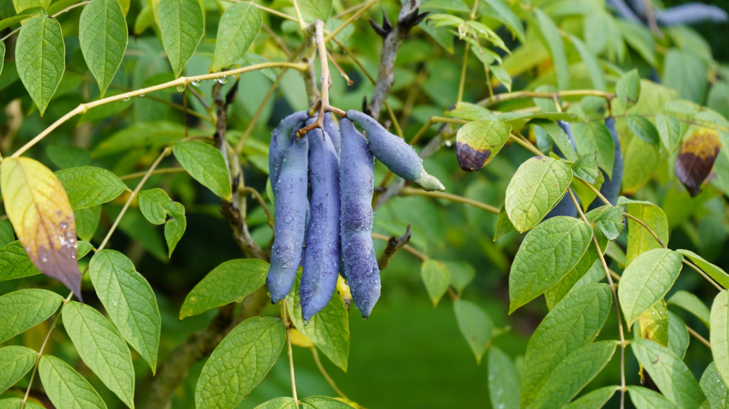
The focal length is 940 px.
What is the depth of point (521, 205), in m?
0.484
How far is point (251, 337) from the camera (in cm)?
50.0
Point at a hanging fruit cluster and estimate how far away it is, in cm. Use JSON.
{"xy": [330, 206], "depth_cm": 47.5}
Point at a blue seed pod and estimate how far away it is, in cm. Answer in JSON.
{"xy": [358, 218], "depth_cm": 46.6}
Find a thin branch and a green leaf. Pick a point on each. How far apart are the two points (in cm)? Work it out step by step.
Thin branch: pixel (148, 90), depth ≈ 48.8 cm
Green leaf: pixel (128, 302), depth ≈ 48.5 cm
Difference across the image ≈ 11.0 cm
Depth difference = 48.8 - 48.5 = 0.3 cm
Total distance = √(difference across the image² + depth difference²) = √(11.0² + 0.3²) = 11.0 cm
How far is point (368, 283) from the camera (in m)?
0.468
